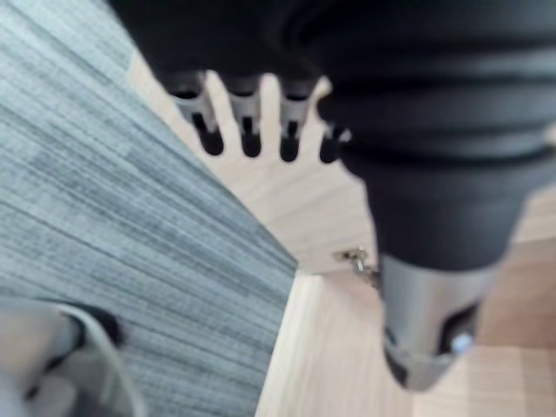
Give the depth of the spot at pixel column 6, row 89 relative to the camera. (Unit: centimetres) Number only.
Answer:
33.1
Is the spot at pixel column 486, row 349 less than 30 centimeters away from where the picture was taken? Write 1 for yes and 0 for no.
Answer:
0
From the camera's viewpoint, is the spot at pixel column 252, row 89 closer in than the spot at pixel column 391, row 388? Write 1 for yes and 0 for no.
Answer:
1
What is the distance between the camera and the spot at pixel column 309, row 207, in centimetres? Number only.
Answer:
37.4
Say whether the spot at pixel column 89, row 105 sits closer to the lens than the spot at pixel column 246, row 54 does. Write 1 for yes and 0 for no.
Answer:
0
